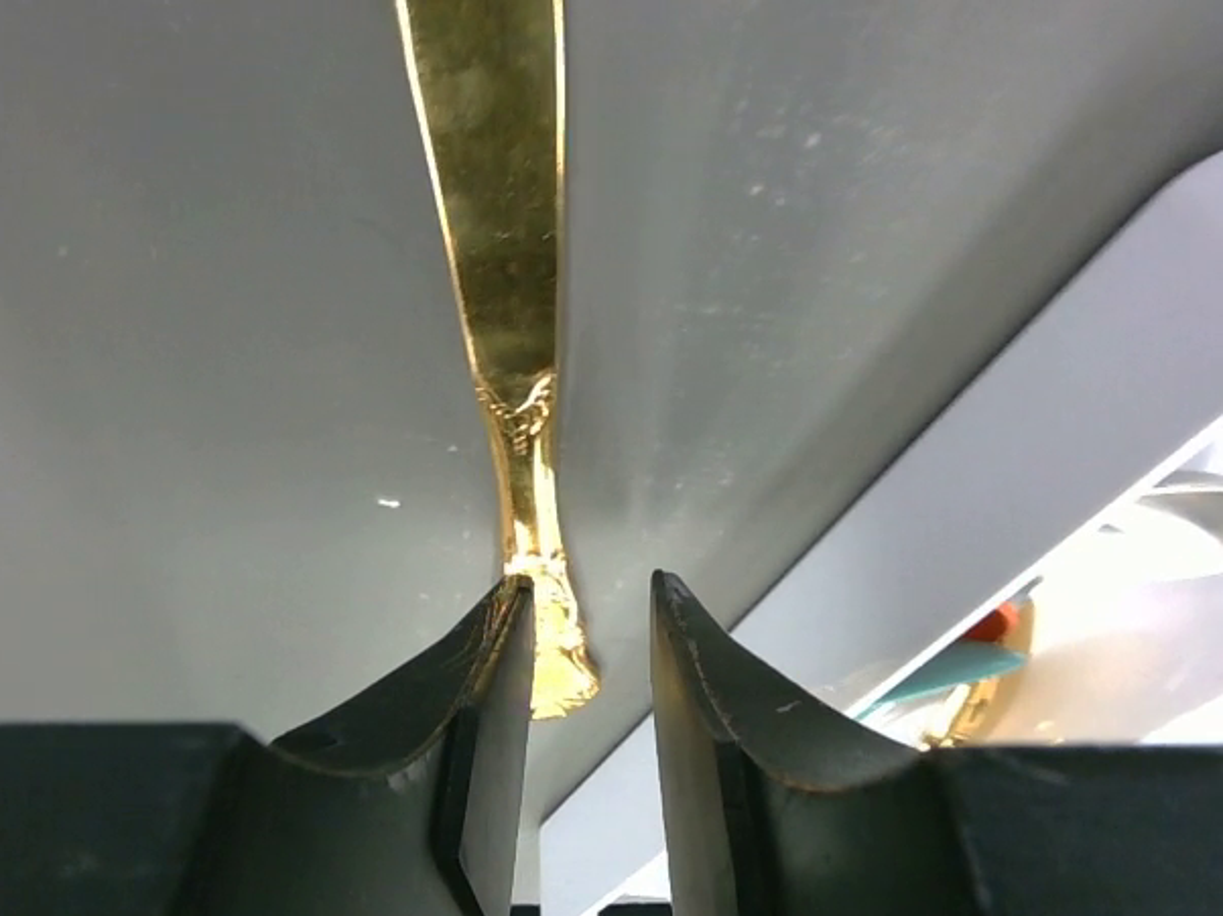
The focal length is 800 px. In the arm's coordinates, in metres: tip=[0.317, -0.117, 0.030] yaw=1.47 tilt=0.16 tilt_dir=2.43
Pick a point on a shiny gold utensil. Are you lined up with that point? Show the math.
Shiny gold utensil: pixel (484, 59)
Where the gripper would land: (581, 527)
Gap right in the image ≈ -0.011 m
Gap up in the image ≈ 0.088 m
Image right, in the arm's axes = (cos(yaw), sin(yaw)) = (cos(1.47), sin(1.47)) = (0.101, 0.995)
Image up, in the arm's axes = (-sin(yaw), cos(yaw)) = (-0.995, 0.101)
Move = gap right · image right + gap up · image up = -0.011 · (0.101, 0.995) + 0.088 · (-0.995, 0.101) = (-0.089, -0.002) m
Target = tip + move = (0.317, -0.117) + (-0.089, -0.002) = (0.228, -0.119) m
Distance to move = √((-0.089)² + (-0.002)²) = 0.089 m
Lined up (within 0.02 m)? 0.089 ≥ 0.02, so no
